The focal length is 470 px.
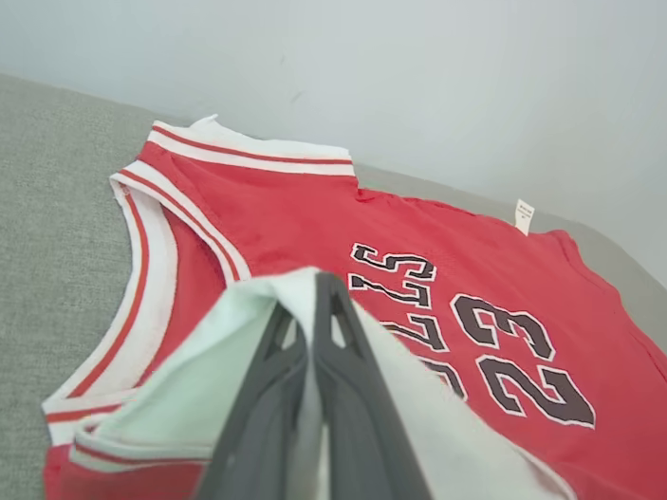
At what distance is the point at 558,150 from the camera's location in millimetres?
757

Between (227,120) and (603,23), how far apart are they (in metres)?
0.520

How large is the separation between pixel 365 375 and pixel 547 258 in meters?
0.430

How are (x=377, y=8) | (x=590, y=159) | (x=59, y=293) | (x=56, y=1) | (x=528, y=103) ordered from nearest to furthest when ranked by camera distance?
(x=59, y=293)
(x=56, y=1)
(x=377, y=8)
(x=528, y=103)
(x=590, y=159)

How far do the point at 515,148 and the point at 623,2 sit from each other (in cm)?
22.4

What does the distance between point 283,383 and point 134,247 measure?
7.12 inches

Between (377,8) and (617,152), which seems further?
(617,152)

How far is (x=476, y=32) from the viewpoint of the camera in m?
0.596

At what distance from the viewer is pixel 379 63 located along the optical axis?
1.906ft

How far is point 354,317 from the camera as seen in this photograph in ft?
0.310

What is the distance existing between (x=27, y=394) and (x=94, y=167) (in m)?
0.157

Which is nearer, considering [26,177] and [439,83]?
[26,177]

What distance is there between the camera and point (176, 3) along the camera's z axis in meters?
0.473

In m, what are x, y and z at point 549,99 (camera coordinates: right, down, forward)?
(0.313, -0.218, 0.692)

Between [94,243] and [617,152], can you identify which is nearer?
[94,243]

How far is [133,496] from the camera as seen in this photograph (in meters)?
0.146

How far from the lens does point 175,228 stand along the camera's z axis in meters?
0.252

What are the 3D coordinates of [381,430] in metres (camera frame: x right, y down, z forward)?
(0.007, 0.028, 0.069)

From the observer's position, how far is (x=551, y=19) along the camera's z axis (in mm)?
616

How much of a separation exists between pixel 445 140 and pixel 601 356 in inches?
15.94

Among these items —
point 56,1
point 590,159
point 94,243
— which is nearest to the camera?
point 94,243

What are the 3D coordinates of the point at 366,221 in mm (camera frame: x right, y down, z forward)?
(25, -21, 356)

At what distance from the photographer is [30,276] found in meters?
0.193
